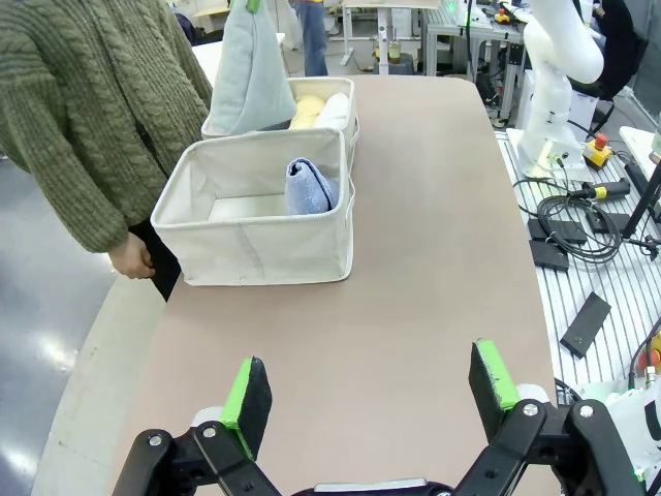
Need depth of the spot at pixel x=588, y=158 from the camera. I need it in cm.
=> Approximately 92.5 cm.
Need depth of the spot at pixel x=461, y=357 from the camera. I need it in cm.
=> Approximately 47.8 cm.
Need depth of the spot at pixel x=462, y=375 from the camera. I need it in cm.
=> Approximately 46.1 cm.
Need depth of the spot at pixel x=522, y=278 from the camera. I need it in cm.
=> Approximately 54.6 cm.
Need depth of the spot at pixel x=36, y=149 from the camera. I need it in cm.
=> Approximately 44.9 cm.
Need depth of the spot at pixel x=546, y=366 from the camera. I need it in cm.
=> Approximately 44.8 cm.
